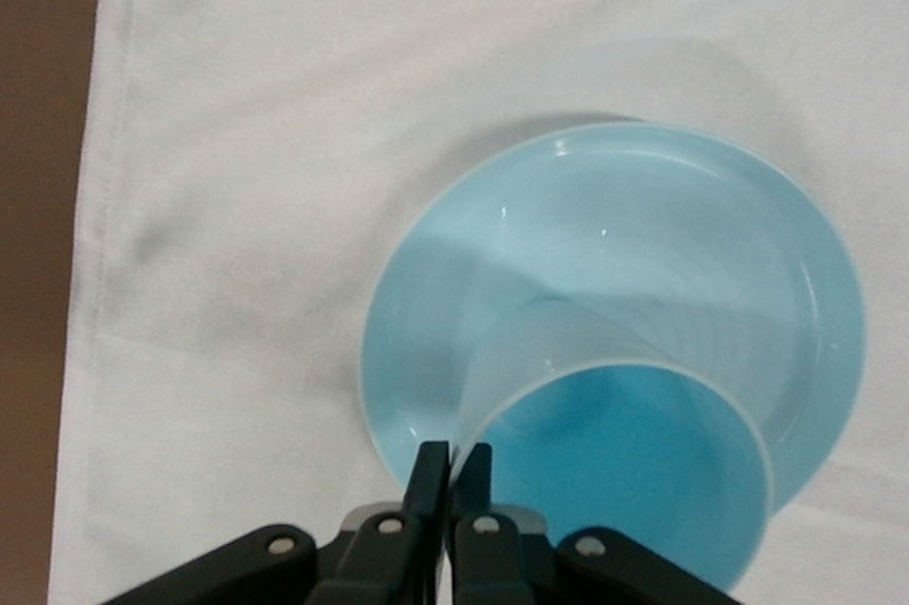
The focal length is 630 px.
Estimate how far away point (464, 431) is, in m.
0.166
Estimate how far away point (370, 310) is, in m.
0.236
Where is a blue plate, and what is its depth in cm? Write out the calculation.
Position in the image: (617, 244)
Endpoints: (377, 289), (861, 326)
Span in the image = √((861 - 377)² + (326 - 289)²) = 485 px
Real span ≈ 18.4 cm
Depth = focal length · real span / span in the image = 630 · 18.4 / 485 = 23.9 cm
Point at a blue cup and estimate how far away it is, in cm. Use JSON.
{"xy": [633, 471], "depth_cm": 21.2}
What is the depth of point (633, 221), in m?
0.227
